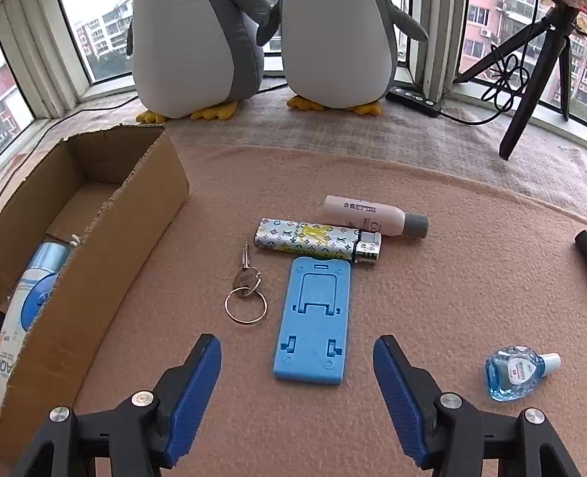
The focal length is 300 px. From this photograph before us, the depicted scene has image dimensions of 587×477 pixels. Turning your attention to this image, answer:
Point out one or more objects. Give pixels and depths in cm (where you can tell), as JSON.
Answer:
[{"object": "box", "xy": [113, 254], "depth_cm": 16.6}, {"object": "tripod", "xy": [540, 70]}, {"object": "small blue dropper bottle", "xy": [516, 370], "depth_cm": 11.8}, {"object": "ring", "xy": [246, 294]}, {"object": "patterned lighter", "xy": [314, 238], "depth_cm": 19.3}, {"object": "pink bottle", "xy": [373, 215], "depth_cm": 19.1}]

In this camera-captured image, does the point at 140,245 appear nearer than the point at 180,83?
Yes

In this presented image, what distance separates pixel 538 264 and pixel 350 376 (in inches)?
6.55

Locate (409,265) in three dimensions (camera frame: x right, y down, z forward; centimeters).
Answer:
(7.5, 1.6, 18.6)

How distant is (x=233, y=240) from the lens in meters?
0.212

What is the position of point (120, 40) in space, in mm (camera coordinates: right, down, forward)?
(-333, -393, 424)

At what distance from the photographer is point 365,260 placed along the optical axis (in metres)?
0.185

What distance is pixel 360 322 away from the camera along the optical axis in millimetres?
166

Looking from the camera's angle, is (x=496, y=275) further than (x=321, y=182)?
No

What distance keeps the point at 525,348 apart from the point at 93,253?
25.6 cm

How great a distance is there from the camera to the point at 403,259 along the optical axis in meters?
0.189

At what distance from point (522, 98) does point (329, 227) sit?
0.816 feet

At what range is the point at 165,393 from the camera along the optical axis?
0.072 m

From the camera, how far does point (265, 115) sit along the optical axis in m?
0.324

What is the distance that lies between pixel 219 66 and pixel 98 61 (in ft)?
1.389

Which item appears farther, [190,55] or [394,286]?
[190,55]

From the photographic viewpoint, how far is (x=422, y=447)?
0.187 feet

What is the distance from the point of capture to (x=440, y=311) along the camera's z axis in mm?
164
